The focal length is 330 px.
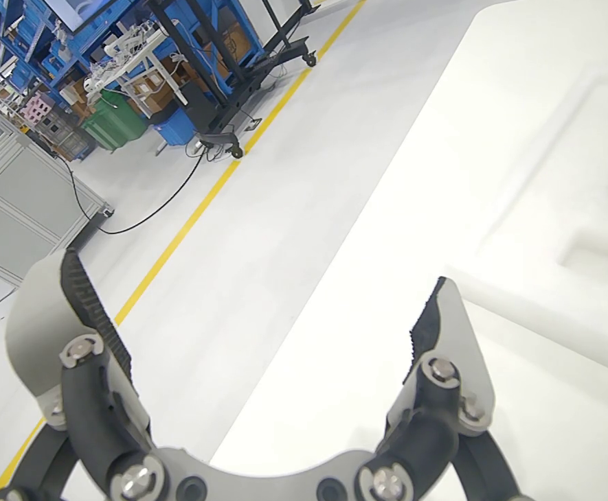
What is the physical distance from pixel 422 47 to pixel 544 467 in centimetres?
219.3

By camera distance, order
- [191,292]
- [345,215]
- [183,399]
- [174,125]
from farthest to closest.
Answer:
[174,125]
[191,292]
[345,215]
[183,399]

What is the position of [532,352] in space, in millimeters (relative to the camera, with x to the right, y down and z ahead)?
(182, 81, 273)

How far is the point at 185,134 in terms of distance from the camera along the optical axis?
9.327 feet

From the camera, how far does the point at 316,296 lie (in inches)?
15.54

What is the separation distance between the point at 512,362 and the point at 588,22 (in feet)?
1.723

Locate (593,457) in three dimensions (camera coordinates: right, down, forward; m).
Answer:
(0.194, 0.138, 0.220)

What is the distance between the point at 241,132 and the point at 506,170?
7.452ft

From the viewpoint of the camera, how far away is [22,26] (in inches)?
142.60

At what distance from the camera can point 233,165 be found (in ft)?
7.055

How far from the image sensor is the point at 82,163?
4.561 metres

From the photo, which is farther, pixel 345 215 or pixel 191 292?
pixel 191 292

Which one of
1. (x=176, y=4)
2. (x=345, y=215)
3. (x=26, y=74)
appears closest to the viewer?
(x=345, y=215)

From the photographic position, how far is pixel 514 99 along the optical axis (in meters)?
0.455

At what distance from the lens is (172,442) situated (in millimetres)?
1085

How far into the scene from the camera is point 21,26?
11.880 feet

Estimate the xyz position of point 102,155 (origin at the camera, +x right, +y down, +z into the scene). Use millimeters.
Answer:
(-2794, -1333, 4273)

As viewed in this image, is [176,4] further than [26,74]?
No

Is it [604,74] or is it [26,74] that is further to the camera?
[26,74]

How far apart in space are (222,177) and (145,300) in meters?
0.924

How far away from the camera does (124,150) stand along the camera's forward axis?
379.1 centimetres

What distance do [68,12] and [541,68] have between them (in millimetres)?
2046

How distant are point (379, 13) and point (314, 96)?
969 mm
